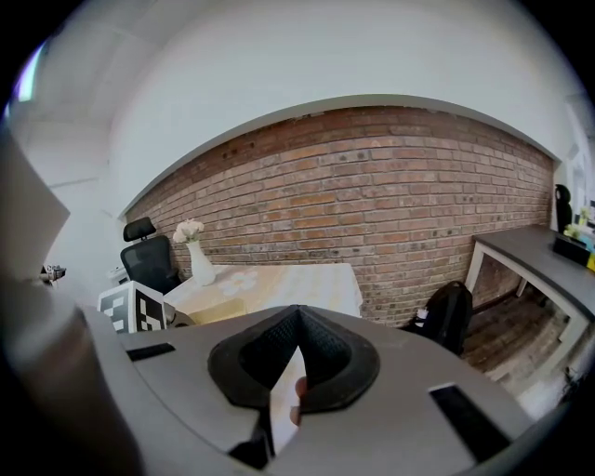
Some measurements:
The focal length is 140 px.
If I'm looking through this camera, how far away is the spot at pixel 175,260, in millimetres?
1115
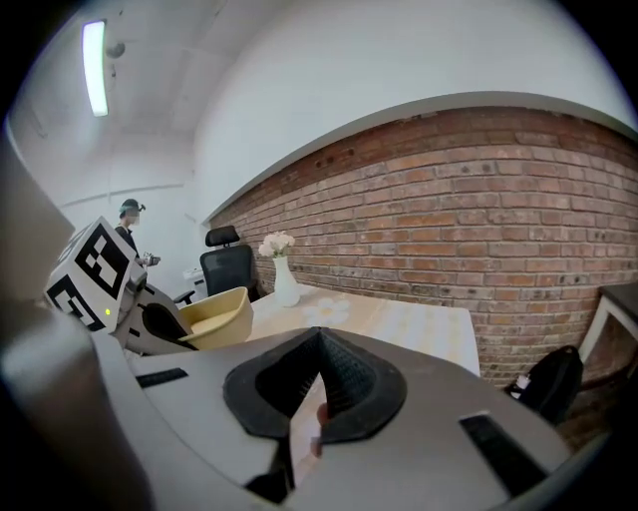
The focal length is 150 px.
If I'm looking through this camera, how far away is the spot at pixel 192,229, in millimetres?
2057
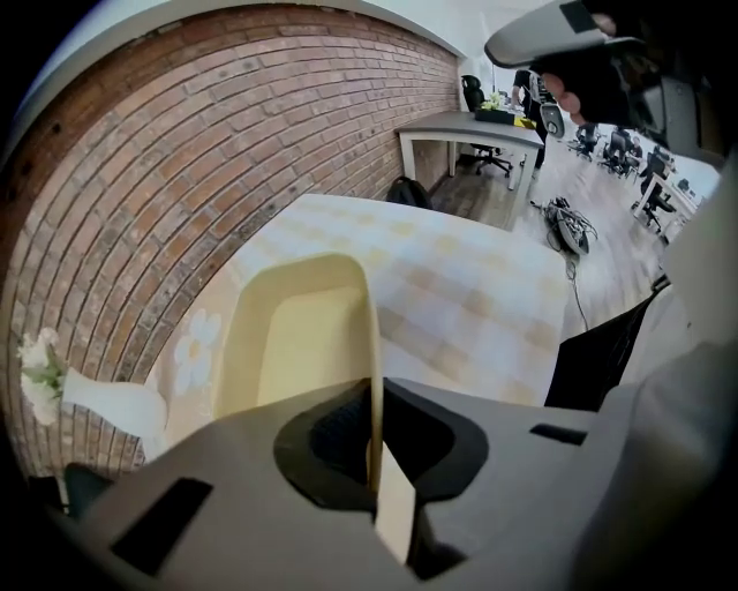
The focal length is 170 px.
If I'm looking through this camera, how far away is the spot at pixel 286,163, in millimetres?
498
